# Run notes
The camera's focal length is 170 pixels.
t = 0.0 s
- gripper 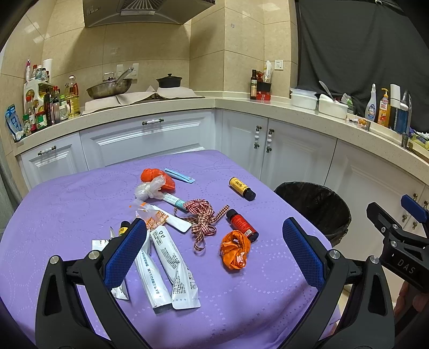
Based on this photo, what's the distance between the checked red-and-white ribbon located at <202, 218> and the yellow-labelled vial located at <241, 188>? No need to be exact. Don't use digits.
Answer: thirteen centimetres
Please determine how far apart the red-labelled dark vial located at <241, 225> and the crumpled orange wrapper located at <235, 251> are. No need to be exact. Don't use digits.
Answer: six centimetres
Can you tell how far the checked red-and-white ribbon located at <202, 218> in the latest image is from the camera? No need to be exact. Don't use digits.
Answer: twenty-seven centimetres
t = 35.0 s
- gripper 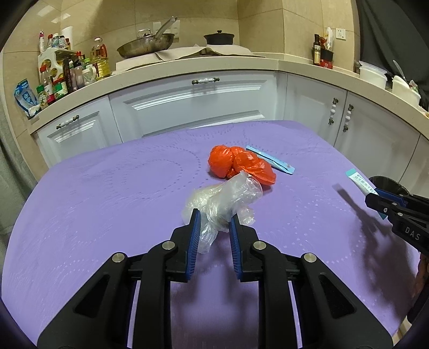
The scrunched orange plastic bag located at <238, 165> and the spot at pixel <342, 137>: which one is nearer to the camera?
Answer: the scrunched orange plastic bag located at <238, 165>
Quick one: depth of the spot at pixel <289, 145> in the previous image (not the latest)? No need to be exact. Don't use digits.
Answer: sixty-eight centimetres
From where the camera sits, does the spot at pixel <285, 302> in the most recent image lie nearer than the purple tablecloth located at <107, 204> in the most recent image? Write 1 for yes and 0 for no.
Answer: 1
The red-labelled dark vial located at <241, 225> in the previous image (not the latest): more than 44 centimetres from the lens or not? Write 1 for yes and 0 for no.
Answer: 0
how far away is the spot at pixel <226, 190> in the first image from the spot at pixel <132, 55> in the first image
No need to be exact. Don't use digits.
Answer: one hundred thirty-two centimetres
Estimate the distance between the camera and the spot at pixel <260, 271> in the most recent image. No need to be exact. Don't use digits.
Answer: six centimetres
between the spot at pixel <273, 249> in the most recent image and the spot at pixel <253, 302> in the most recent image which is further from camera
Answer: the spot at pixel <253, 302> in the most recent image
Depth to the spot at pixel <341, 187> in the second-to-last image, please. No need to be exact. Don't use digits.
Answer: fifty-two centimetres
